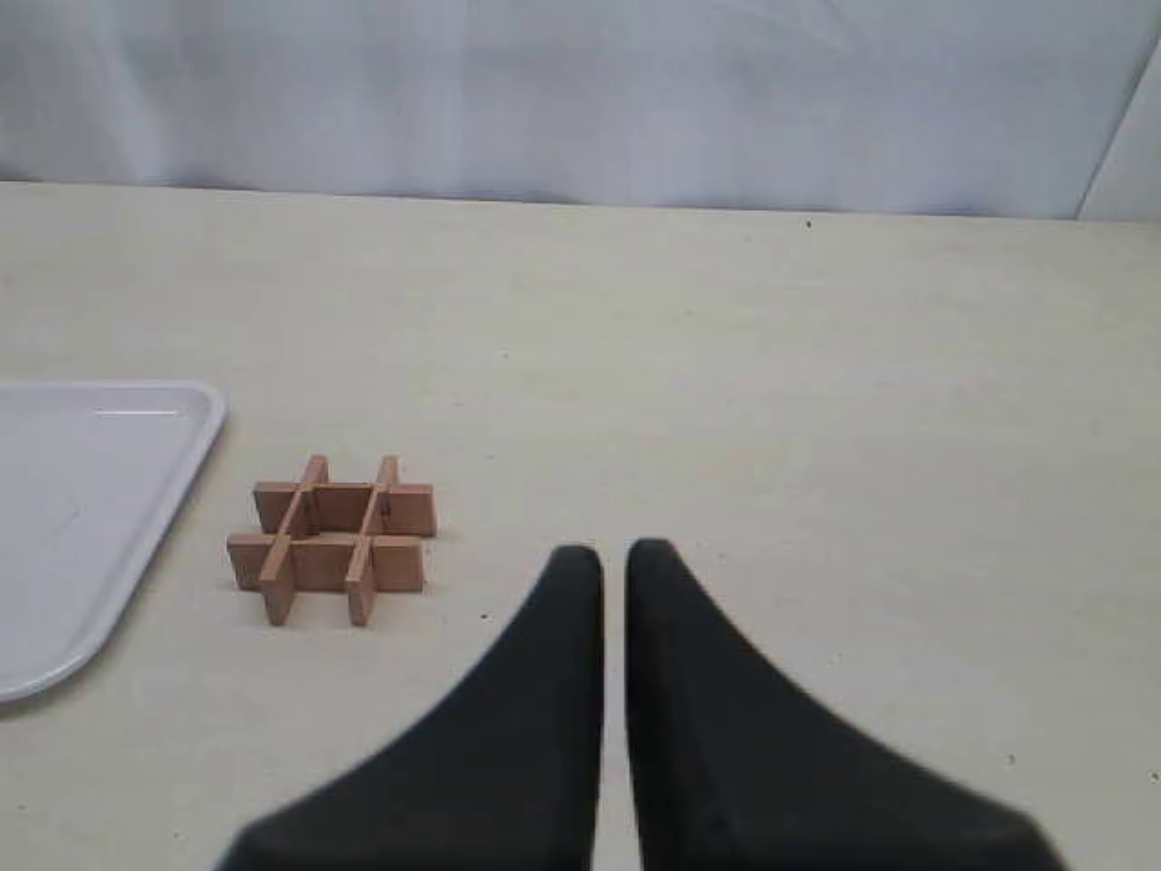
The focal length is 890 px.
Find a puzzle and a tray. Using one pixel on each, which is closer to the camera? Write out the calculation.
Puzzle: pixel (332, 539), depth ≈ 35.7 cm
Tray: pixel (73, 492), depth ≈ 40.6 cm
Comparison: 35.7 < 40.6
Closer to the camera: puzzle
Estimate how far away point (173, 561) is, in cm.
37.6
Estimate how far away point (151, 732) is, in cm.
31.2
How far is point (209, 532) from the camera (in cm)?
39.0
